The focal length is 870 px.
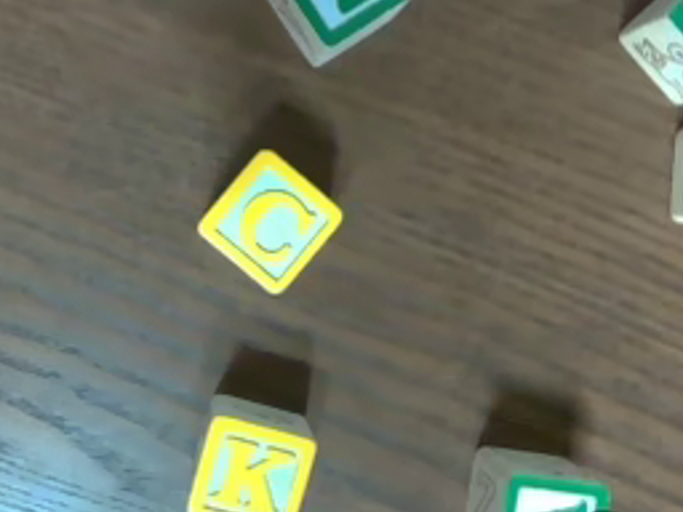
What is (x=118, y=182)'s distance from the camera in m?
0.261

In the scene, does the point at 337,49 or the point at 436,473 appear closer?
the point at 337,49

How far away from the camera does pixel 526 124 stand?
0.919 ft

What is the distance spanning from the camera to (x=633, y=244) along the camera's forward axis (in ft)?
0.941

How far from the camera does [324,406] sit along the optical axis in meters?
0.273

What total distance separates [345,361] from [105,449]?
80mm

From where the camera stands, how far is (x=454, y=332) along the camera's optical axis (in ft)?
0.915

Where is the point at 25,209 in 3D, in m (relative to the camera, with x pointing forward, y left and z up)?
(0.257, 0.097, 0.014)

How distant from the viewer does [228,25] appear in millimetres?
265

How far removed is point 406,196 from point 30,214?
116 millimetres

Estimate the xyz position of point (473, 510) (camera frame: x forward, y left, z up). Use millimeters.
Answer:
(275, -40, -79)

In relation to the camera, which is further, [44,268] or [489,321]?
[489,321]

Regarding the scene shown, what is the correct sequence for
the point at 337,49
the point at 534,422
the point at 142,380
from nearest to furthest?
1. the point at 337,49
2. the point at 142,380
3. the point at 534,422

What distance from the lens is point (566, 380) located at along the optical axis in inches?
11.22

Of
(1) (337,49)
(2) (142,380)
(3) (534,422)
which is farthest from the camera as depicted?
(3) (534,422)

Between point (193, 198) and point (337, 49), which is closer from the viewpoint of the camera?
point (337, 49)

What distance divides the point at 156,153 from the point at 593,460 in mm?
169

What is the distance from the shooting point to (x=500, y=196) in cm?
28.0

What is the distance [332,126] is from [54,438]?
129 mm

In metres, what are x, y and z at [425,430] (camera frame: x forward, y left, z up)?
(0.278, -0.026, -0.055)

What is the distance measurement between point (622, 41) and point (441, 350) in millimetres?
112

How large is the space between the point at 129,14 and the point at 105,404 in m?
0.120

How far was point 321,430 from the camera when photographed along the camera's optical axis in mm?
273
